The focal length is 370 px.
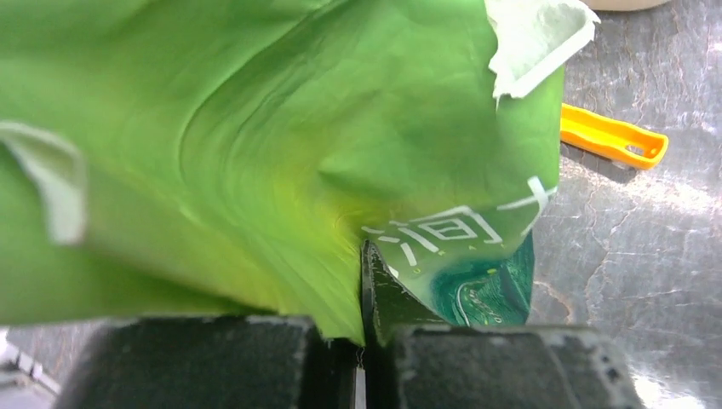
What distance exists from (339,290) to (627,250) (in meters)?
0.262

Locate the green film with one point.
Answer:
(255,128)

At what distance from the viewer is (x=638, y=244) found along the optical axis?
26.5 cm

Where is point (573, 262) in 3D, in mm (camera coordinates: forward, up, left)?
(276, -43, -156)

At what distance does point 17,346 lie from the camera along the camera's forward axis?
1.442 ft

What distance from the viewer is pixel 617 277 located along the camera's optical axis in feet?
0.873

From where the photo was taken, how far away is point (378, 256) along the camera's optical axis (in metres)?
0.130

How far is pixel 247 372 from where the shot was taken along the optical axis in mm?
31

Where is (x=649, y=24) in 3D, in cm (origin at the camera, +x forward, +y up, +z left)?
(28.8, 14.4, -22.4)

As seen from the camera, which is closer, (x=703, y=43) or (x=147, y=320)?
(x=147, y=320)

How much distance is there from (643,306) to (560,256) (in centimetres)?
6.2

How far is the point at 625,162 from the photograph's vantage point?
263 mm

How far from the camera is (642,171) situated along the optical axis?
0.273 m

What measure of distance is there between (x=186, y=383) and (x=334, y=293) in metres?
0.064

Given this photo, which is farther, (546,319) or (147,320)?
(546,319)

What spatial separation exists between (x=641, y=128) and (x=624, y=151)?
0.045 meters

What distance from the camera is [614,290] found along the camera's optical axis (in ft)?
0.870

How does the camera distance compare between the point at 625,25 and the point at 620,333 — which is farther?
the point at 625,25
